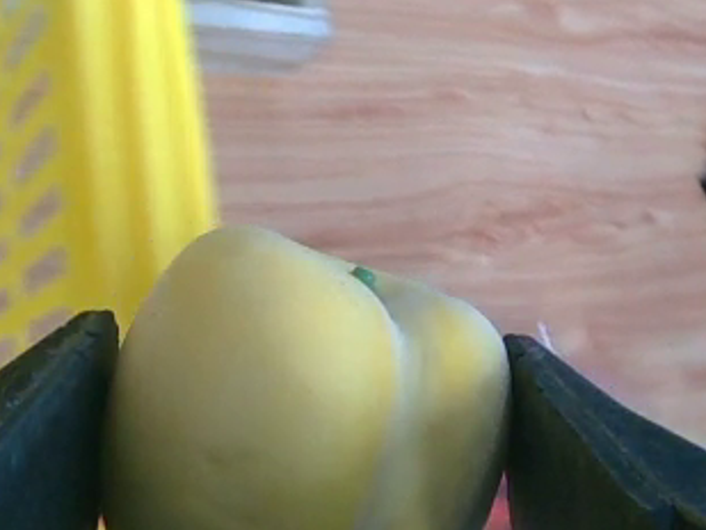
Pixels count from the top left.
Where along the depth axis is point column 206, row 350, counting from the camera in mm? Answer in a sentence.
The range from the camera to point column 206, row 350 is 114 millimetres.
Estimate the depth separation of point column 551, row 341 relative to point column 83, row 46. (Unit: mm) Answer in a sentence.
From the viewpoint, point column 551, row 341 is farther than point column 83, row 46 by approximately 360 millimetres.
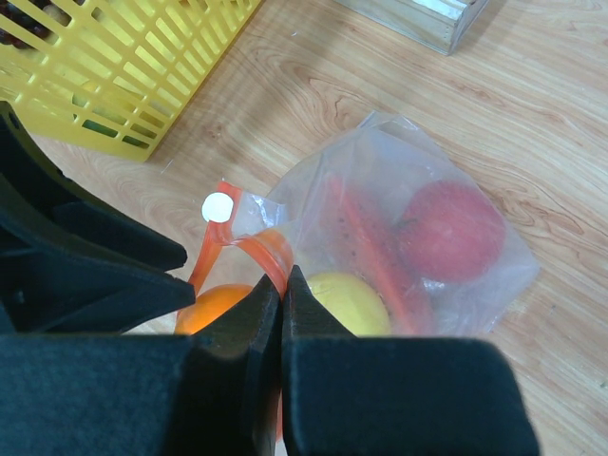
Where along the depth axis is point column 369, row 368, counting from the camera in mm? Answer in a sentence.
The range from the camera to point column 369, row 368 is 32 millimetres.
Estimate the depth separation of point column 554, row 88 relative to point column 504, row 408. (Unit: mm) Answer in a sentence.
From the viewpoint, point column 554, row 88 is farther than point column 504, row 408 by approximately 297 millimetres.
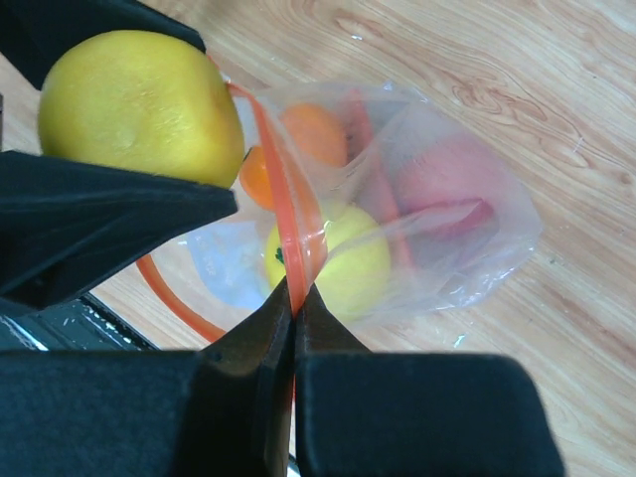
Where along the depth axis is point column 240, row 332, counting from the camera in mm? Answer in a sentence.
The range from the camera to point column 240, row 332 is 90 millimetres.
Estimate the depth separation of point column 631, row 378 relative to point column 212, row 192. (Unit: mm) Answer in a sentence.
From the viewpoint, point column 631, row 378 is farther than point column 212, row 192 by approximately 180 millimetres.
